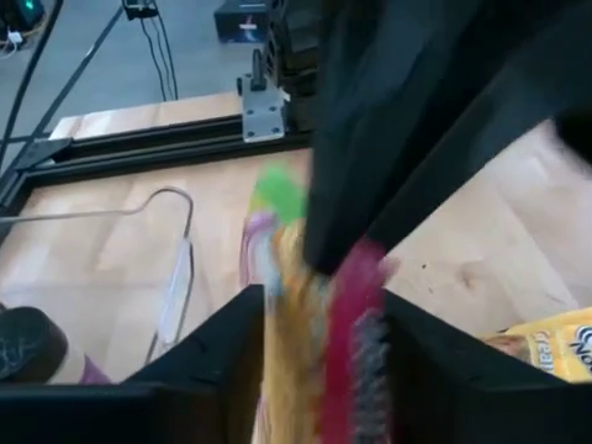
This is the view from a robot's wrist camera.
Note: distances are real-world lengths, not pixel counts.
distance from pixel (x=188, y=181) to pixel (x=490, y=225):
325 mm.
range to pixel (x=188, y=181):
471 mm.
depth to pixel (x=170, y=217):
428 mm.
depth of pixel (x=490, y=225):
381 mm.
